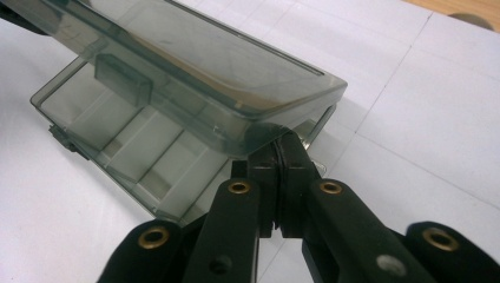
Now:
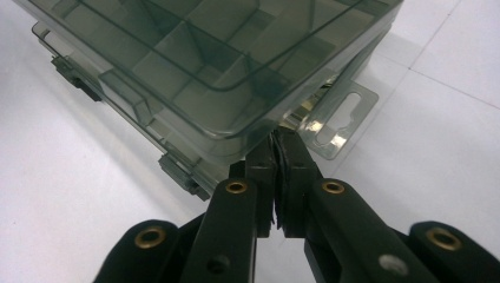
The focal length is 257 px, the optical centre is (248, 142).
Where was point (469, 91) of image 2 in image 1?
[400, 152]
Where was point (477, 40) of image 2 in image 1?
[405, 109]
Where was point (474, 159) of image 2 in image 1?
[403, 210]
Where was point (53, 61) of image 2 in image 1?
[50, 129]
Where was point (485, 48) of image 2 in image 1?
[411, 116]
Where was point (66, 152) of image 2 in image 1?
[61, 208]
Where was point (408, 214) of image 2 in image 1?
hidden
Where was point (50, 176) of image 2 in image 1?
[46, 231]
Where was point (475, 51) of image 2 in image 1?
[404, 118]
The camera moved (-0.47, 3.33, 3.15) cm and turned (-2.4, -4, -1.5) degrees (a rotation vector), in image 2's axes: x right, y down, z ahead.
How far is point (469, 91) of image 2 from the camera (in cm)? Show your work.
In image 1: (400, 152)
Lens distortion: small
With the camera's turn undone = (400, 152) rotated by (2.4, 4, 1.5) degrees = (425, 146)
Parallax in y = 146 - 91 = 55 px
Pixels from centre = 146 - 142 = 4 px
Depth = (focal length * move down - pixels from centre * move ahead) / parallax = (257 * 3.33 - 4 * 3.15) / 55 = (855.81 - 12.6) / 55 = 843.21 / 55 = 15.3 cm
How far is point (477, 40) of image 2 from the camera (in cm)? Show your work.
In image 1: (405, 109)
Lens distortion: small
With the camera's turn undone = (405, 109) rotated by (2.4, 4, 1.5) degrees = (433, 101)
Parallax in y = 101 - 40 = 61 px
Pixels from centre = 101 - 142 = -41 px
Depth = (focal length * move down - pixels from centre * move ahead) / parallax = (257 * 3.33 - (-41) * 3.15) / 61 = (855.81 - (-129.15)) / 61 = 984.96 / 61 = 16.1 cm
